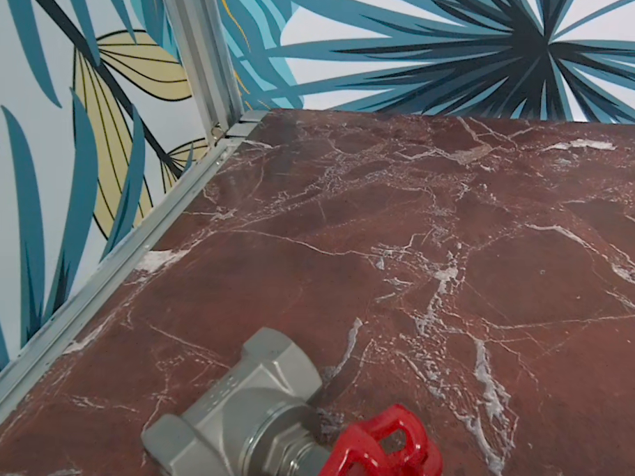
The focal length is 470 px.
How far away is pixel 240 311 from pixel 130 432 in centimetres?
7.5

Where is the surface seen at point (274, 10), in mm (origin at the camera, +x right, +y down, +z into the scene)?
(-34, -191, 439)

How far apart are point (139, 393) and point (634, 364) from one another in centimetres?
23.9

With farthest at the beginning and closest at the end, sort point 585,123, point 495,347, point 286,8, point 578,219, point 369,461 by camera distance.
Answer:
point 286,8
point 585,123
point 578,219
point 495,347
point 369,461

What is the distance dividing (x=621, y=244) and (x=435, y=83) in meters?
0.226

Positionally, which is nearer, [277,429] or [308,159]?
[277,429]

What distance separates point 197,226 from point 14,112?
4.85 inches

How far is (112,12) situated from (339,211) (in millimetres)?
228

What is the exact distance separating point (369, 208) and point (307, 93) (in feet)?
0.620

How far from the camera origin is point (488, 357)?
0.219 meters

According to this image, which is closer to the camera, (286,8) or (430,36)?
(430,36)

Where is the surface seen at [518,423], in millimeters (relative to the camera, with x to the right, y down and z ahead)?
(88, 76, 192)

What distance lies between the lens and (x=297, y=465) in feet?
0.533

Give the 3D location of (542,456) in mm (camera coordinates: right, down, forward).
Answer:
(93, 84, 179)

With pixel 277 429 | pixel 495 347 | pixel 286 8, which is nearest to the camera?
pixel 277 429

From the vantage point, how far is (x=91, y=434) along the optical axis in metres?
0.230

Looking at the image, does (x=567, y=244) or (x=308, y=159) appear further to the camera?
(x=308, y=159)

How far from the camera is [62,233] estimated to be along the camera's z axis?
1.209 feet

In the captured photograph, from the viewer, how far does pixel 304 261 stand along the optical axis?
0.295m

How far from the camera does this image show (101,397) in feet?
0.806

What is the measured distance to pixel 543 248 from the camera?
0.881ft

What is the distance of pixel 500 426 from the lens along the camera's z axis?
19.2cm

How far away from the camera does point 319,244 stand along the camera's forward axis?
0.305 metres
